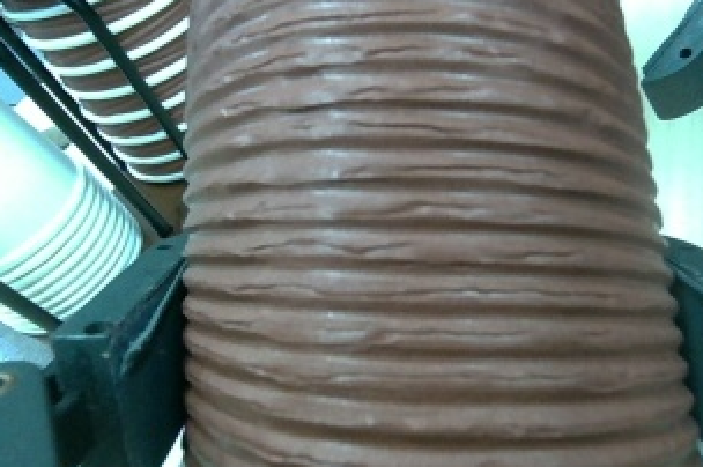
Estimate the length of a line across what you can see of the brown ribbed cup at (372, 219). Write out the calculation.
Actual size ≈ 6.4 cm
Edge pixels: (188, 219), (657, 219)
Size in the image = 657 − 188 = 469 px
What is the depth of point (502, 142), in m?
0.055
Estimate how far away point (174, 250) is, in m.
0.080
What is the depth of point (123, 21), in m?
0.212
